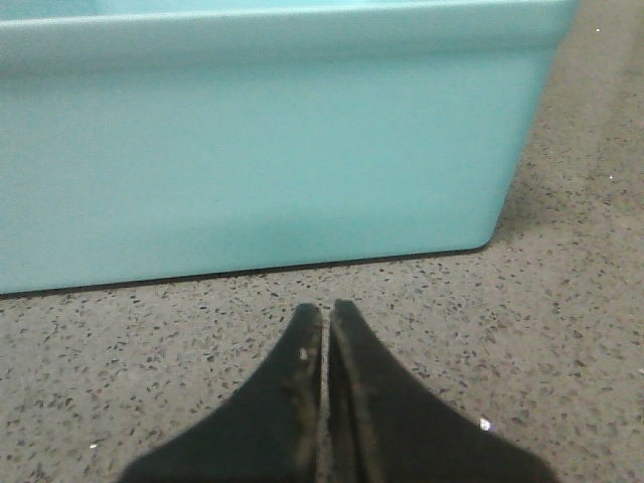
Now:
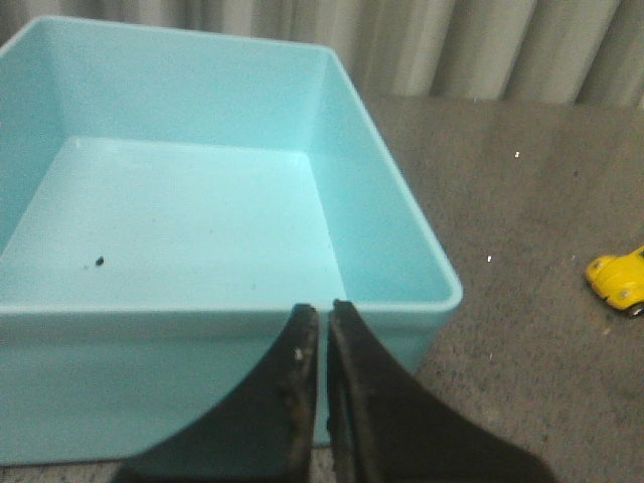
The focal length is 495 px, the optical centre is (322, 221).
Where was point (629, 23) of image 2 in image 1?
out of view
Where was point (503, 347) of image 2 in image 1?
[624, 171]
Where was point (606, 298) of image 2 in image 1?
out of view
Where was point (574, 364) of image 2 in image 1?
out of view
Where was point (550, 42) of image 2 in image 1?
out of view
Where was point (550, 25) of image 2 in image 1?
out of view
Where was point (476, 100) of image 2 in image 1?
out of view
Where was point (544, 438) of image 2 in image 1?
out of view
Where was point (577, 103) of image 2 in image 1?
out of view
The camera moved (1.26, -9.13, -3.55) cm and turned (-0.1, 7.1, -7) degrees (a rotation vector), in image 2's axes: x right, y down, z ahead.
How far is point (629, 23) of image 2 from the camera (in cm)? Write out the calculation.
Same point in image 1: out of view, so can't triangulate
Estimated depth ≈ 67.7 cm
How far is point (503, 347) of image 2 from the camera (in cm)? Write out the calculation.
Same point in image 1: (624, 171)
Lens distortion: small
Corrected for the turn = (624, 171) rotated by (0.1, -7.1, 7) degrees = (549, 205)
Shift in y = 205 - 347 = -142 px
Pixels from centre = 205 - 221 = -16 px
Depth = (focal length × move down - pixels from centre × move ahead) / shift = (495 × (-9.13) - (-16) × (-3.55)) / (-142) = (-4519.35 - 56.8) / (-142) = -4576.15 / (-142) = 32.2 cm
